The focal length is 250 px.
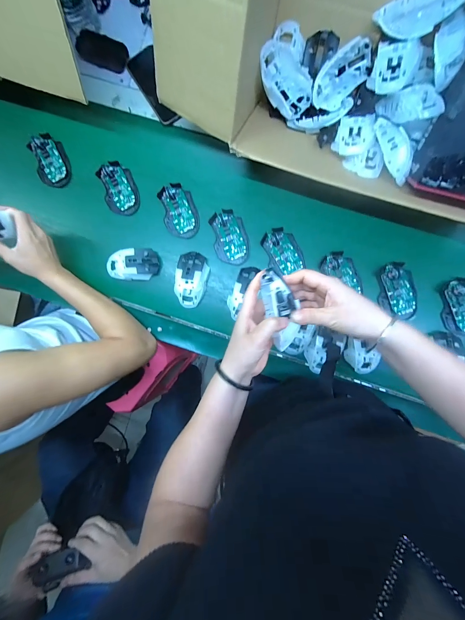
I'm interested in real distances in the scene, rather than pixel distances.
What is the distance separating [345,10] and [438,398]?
1.986ft

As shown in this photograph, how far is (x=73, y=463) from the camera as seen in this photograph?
866mm

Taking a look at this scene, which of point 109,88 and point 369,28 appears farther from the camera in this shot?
point 109,88

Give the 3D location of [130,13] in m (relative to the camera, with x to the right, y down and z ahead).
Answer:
(-0.222, -0.646, 0.555)

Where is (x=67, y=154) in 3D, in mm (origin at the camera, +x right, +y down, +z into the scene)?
(-366, -346, 565)

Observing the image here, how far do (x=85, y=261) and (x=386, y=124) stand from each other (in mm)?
615

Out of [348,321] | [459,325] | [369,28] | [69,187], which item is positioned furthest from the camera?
[69,187]

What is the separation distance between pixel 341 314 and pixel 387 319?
5.2 centimetres

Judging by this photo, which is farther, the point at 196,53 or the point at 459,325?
the point at 459,325

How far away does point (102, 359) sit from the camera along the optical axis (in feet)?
1.46

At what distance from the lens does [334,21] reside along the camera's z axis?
0.42 meters

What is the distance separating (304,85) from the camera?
45.7cm

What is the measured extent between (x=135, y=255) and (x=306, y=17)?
1.685 feet

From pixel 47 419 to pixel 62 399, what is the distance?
84mm

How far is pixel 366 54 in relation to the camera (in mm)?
429

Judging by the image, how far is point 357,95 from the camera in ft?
1.54

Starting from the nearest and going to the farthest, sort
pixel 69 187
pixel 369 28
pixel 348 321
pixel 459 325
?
pixel 348 321 < pixel 369 28 < pixel 459 325 < pixel 69 187

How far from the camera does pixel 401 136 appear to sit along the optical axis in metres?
0.40

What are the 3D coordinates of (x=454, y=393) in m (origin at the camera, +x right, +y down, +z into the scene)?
(0.253, 0.095, 0.290)

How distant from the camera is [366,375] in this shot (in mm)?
541

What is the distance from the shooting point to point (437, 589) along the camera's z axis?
0.470 ft

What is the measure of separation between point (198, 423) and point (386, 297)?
0.44m

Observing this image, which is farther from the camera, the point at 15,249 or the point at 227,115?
the point at 15,249
